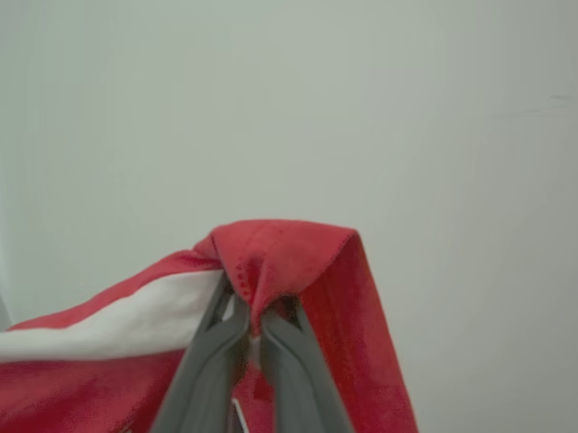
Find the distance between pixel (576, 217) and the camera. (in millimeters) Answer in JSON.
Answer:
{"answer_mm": 508}
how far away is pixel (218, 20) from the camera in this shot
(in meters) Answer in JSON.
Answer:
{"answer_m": 0.581}
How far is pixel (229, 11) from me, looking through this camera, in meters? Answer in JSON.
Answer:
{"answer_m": 0.574}
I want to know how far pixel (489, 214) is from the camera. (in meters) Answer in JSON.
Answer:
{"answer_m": 0.543}
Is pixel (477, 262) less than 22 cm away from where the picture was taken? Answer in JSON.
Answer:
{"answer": false}
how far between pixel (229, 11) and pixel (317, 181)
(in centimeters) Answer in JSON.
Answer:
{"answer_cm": 28.9}
